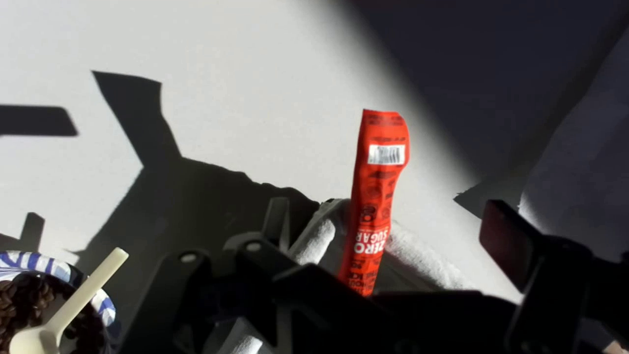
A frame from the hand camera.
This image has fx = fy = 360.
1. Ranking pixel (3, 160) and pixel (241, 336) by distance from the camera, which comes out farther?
Pixel (3, 160).
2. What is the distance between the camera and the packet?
Approximately 20.4 centimeters.
